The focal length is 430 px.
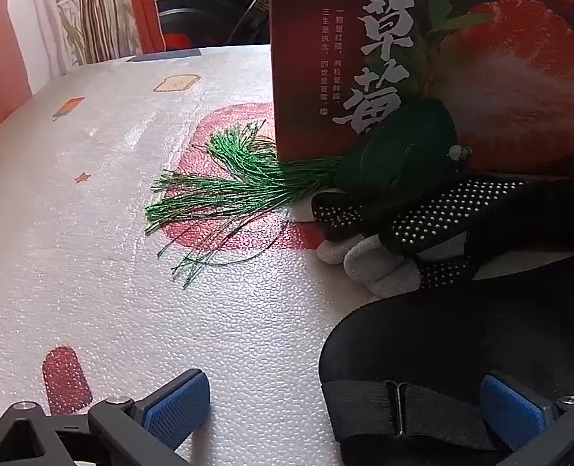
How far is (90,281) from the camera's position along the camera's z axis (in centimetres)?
20.5

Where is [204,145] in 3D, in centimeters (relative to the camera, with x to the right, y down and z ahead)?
(-5.9, -6.2, 29.9)

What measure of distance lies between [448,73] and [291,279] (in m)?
0.144

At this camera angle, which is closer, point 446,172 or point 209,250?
point 446,172

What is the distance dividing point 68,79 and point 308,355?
48.2 cm

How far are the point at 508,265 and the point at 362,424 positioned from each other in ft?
0.395

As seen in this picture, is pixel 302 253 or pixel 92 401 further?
pixel 302 253

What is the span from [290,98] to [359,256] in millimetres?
108

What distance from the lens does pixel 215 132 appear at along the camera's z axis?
1.032 feet

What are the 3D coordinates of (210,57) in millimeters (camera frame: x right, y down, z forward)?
(-92, -203, 467)

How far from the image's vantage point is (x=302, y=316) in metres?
0.182

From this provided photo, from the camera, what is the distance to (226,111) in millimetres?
342

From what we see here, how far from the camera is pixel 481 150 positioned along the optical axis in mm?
251

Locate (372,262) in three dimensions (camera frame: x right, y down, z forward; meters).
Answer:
(0.036, 0.012, 0.180)

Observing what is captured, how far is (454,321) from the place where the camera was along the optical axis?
0.160 m

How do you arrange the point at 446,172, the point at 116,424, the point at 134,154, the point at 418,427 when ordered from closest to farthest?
the point at 116,424 → the point at 418,427 → the point at 446,172 → the point at 134,154

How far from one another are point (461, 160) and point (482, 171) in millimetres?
76

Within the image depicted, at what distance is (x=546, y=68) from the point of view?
0.686 ft

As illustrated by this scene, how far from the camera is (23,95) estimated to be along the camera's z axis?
16.85 inches

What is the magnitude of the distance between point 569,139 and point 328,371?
0.735 ft

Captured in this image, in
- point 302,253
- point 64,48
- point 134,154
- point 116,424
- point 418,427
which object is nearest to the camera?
point 116,424

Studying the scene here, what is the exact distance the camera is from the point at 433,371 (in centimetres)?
14.4

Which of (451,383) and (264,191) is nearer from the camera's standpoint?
(451,383)
